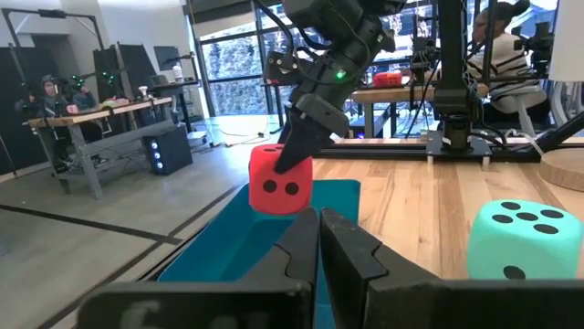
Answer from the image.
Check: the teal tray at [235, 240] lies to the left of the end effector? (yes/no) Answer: yes
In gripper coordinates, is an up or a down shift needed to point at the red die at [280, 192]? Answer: down
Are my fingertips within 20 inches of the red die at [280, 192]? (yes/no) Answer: yes
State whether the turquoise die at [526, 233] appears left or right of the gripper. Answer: right
